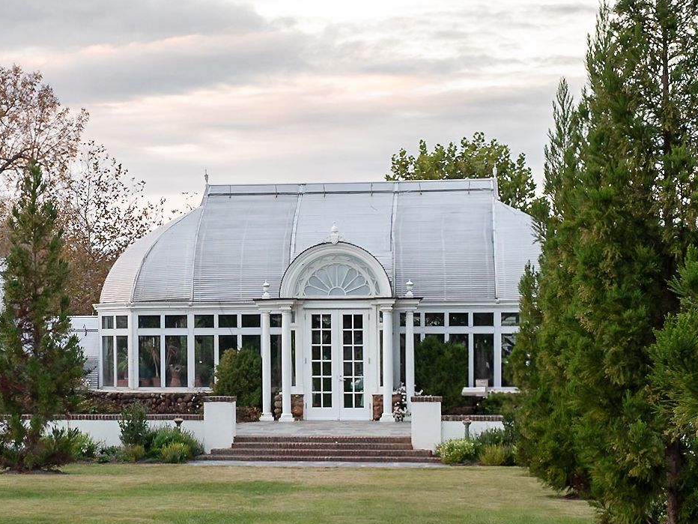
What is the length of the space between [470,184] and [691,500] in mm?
20148

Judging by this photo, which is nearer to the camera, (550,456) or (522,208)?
(550,456)

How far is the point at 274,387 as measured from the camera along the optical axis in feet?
92.4

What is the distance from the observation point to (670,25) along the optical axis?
1205 cm

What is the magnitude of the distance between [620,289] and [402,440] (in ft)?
41.7

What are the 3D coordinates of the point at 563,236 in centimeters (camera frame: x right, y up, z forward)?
(257, 30, 1417)

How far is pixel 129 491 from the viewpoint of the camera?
16682 millimetres

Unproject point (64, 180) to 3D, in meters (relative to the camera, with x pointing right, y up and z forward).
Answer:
(-9.23, 2.65, 38.25)

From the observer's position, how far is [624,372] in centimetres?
1144

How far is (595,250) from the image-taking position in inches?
457

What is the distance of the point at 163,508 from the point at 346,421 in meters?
13.3

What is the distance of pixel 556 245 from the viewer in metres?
16.3

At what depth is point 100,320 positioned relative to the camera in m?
30.1

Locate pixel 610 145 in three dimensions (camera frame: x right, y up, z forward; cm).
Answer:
(261, 116, 1188)

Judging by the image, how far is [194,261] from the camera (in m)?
29.5

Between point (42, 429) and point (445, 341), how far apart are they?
11368 mm

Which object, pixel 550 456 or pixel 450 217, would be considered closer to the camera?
pixel 550 456

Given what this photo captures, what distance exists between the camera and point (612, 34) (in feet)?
40.1

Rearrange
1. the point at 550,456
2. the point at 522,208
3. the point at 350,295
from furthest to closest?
the point at 522,208 > the point at 350,295 > the point at 550,456

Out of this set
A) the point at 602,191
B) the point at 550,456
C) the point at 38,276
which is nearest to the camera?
the point at 602,191

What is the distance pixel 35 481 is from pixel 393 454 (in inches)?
294

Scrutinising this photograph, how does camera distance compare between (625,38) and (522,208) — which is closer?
(625,38)

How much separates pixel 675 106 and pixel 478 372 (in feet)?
54.4
